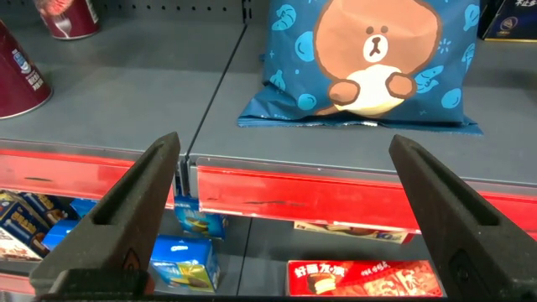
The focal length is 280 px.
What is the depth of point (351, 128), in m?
0.243
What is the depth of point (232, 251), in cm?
58.9
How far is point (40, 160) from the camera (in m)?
0.238
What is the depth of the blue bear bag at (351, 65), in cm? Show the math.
Actual size ≈ 15.9 cm
Opposite edges: (265, 65), (469, 66)
Size in the image = sqrt((469 - 265)^2 + (66 - 65)^2) = 204 px
Depth = focal length * actual size / size in the image = 280 * 15.9 / 204 = 21.8 cm
